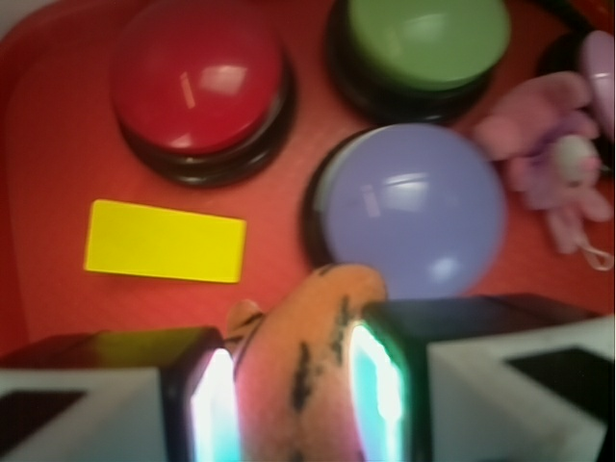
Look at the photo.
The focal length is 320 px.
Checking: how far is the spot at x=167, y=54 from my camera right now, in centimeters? Approximately 12.5 centimeters.
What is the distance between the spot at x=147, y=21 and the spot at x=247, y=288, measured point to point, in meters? approx 0.125 meters
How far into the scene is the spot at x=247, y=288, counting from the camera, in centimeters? The camera is 15.3 centimeters from the spot at x=247, y=288.
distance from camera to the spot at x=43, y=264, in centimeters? I'd estimate 15.0 centimeters.
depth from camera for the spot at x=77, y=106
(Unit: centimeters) I'd say 15.5 centimeters.
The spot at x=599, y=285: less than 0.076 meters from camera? No.
